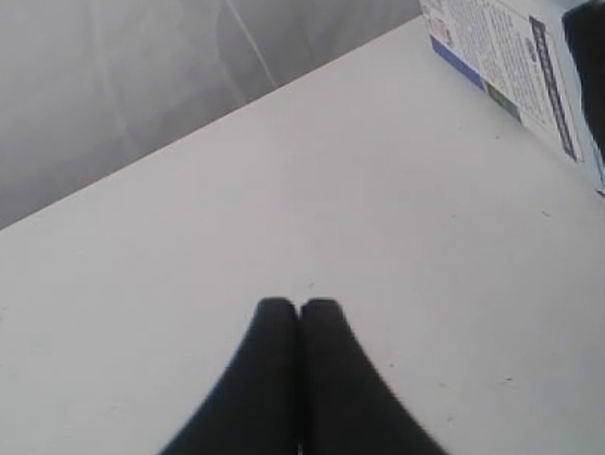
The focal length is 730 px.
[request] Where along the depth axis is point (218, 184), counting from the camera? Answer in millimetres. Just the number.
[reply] 585
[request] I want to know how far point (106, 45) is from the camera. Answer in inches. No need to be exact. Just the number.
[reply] 25
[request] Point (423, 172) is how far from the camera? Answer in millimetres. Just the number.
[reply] 514
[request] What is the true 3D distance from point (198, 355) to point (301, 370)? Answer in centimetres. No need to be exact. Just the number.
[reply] 38
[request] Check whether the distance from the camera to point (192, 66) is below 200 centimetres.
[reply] yes
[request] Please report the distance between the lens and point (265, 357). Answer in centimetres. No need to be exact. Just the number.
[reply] 10
